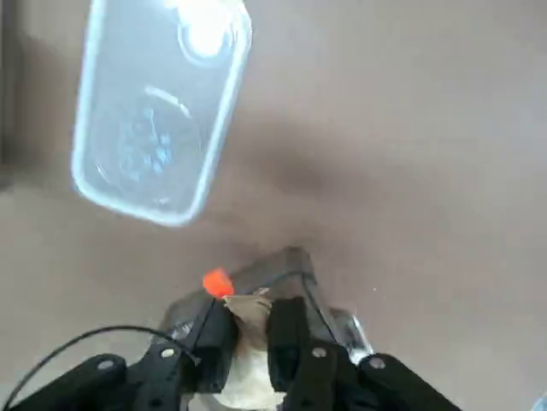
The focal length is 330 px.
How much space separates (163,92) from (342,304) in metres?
0.255

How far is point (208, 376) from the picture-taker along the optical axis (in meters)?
0.107

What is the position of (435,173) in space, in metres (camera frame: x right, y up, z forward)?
(0.138, 0.031, 0.284)

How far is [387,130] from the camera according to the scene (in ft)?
0.889

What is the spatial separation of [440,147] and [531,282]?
17.6 cm

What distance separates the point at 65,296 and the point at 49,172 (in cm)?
12.8

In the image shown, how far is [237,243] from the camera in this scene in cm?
30.7

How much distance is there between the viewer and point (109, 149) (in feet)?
0.899

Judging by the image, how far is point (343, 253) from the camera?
1.024ft

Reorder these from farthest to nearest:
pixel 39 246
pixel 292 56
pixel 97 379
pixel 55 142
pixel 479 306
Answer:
1. pixel 479 306
2. pixel 39 246
3. pixel 55 142
4. pixel 292 56
5. pixel 97 379

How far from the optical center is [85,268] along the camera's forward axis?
0.315 m

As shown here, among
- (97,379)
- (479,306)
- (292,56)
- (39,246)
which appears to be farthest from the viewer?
(479,306)

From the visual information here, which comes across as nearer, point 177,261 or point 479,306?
point 177,261

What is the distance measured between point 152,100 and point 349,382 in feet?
0.806

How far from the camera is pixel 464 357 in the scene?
360mm

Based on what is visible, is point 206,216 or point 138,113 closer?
point 138,113

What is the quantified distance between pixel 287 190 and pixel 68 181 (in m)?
0.190

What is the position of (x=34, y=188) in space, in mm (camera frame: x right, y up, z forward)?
(-211, 18, 286)

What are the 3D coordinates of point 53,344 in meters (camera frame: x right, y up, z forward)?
(-0.236, -0.144, 0.348)

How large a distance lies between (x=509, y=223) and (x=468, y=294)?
3.18 inches

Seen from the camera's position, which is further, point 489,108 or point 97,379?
point 489,108

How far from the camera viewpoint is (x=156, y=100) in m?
0.261

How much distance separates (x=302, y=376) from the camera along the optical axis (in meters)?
0.089
